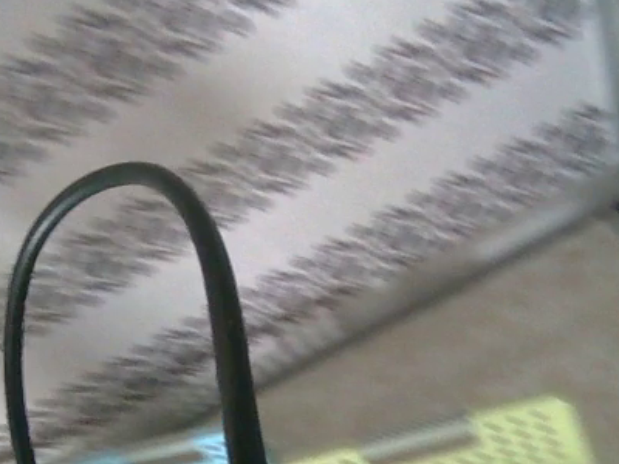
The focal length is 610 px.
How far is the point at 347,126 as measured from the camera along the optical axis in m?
0.49

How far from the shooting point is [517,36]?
18.97 inches

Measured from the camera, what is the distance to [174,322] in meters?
0.57

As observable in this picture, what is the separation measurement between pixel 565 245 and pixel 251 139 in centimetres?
30.1

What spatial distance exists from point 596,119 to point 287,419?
0.38m

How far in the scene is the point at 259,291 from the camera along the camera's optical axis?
56.8 cm

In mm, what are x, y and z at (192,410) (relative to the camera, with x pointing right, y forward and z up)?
(-125, 635, -191)

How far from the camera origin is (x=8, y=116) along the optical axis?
0.44 m

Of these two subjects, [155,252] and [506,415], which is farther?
[155,252]

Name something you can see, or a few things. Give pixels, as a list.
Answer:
- black cable (214, 260)

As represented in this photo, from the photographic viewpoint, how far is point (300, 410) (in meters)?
0.57

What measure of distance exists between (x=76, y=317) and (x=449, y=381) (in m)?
0.34

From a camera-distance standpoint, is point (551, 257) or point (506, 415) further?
point (551, 257)

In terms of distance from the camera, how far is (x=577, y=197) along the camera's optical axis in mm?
578

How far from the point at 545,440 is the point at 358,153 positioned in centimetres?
25.8

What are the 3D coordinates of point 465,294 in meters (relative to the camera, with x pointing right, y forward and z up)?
(0.146, 0.575, -0.060)

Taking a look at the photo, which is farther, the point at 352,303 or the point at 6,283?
the point at 352,303

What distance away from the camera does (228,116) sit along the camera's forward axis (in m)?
0.47
